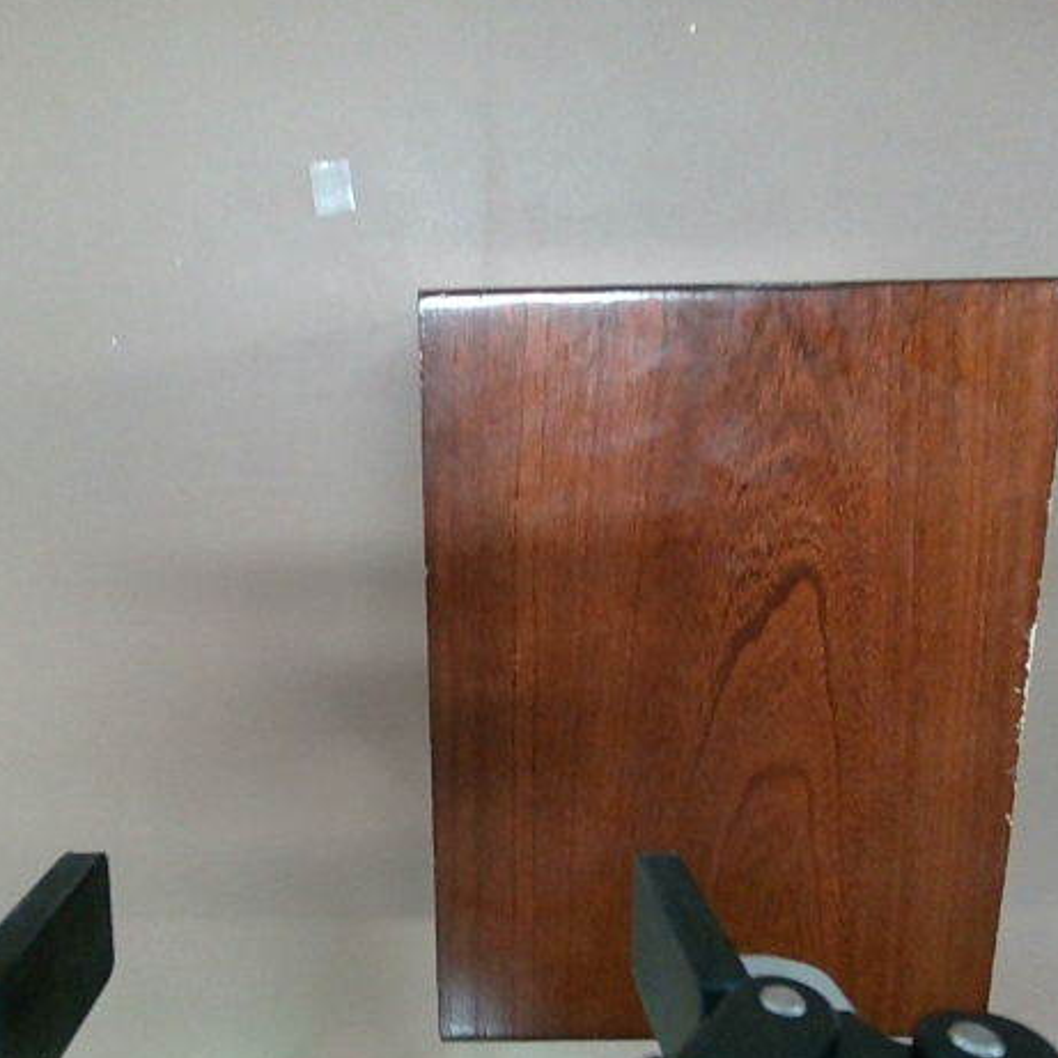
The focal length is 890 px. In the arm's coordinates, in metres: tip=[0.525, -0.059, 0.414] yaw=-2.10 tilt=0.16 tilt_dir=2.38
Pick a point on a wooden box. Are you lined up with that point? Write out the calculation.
Wooden box: at (742, 652)
Where the gripper would land: (422, 575)
Gap right in the picture ≈ 0.133 m
Gap up in the picture ≈ -0.036 m
Picture right, in the arm's axes = (cos(yaw), sin(yaw)) = (cos(-2.10), sin(-2.10)) = (-0.505, -0.863)
Picture up, in the arm's axes = (-sin(yaw), cos(yaw)) = (0.863, -0.505)
Move = gap right · picture right + gap up · picture up = 0.133 · (-0.505, -0.863) + (-0.036) · (0.863, -0.505) = (-0.098, -0.097) m
Target = tip + move = (0.525, -0.059) + (-0.098, -0.097) = (0.427, -0.156) m
Length of the move = √((-0.098)² + (-0.097)²) = 0.138 m
Lined up (within 0.02 m)? 0.138 ≥ 0.02, so no
